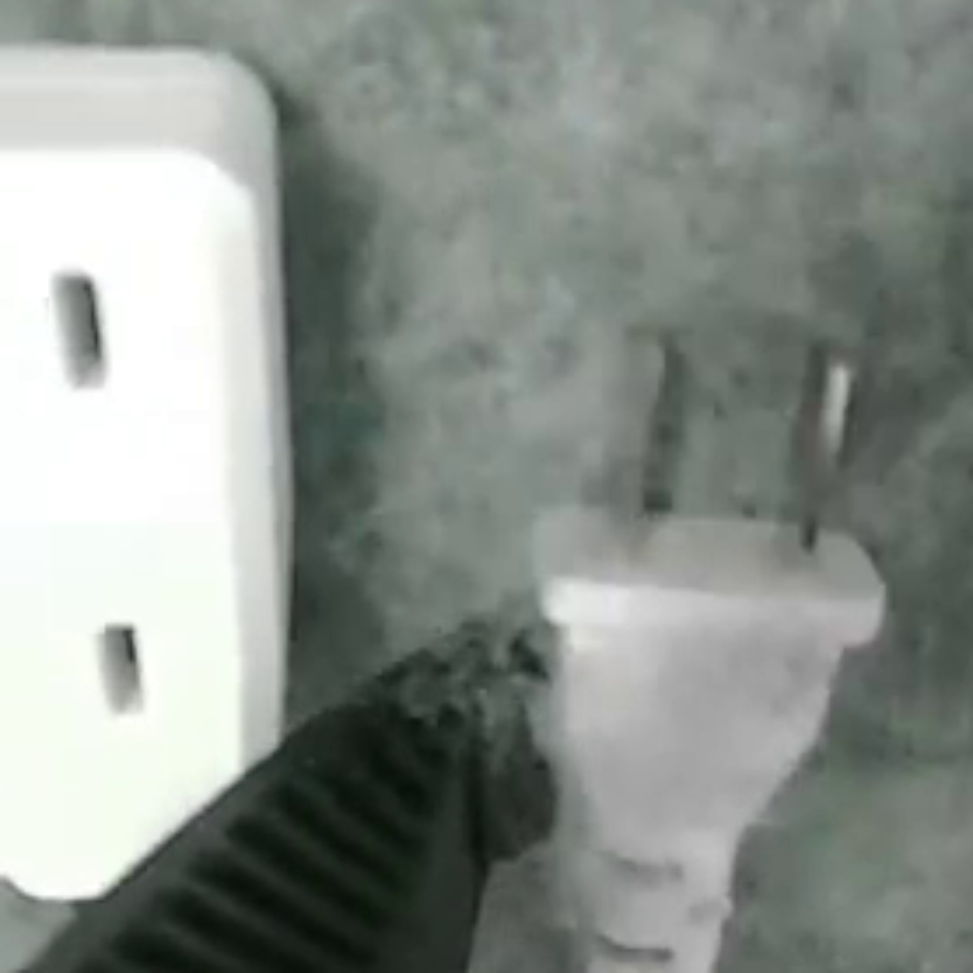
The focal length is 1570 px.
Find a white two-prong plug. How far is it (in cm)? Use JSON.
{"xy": [708, 635], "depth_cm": 10.8}
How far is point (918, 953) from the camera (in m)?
0.14
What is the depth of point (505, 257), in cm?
10.6
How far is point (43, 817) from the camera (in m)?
0.10
